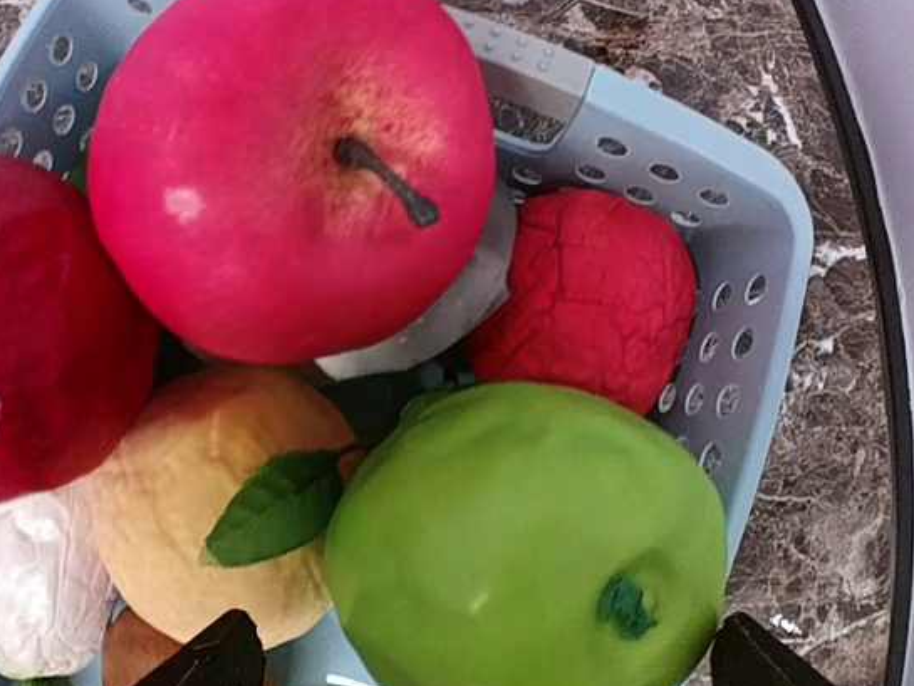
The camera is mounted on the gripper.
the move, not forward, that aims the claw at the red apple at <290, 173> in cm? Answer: Left by 2.8 centimetres; up by 7.8 centimetres.
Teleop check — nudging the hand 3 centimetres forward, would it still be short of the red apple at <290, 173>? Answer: No.
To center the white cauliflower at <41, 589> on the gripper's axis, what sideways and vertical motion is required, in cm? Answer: Left by 12.7 centimetres; down by 2.3 centimetres.
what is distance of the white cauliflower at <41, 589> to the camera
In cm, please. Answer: ~12.0 centimetres.
